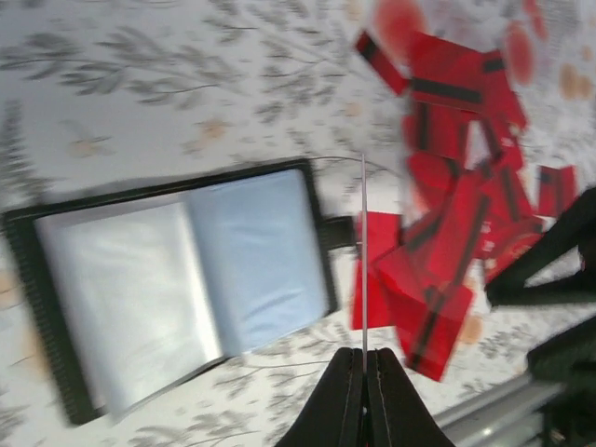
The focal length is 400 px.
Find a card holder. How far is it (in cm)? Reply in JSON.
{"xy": [180, 214], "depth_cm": 20.3}
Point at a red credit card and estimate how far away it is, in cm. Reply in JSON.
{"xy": [369, 50], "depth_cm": 28.3}
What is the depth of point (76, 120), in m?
0.18
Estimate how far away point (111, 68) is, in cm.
19.3
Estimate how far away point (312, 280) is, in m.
0.25
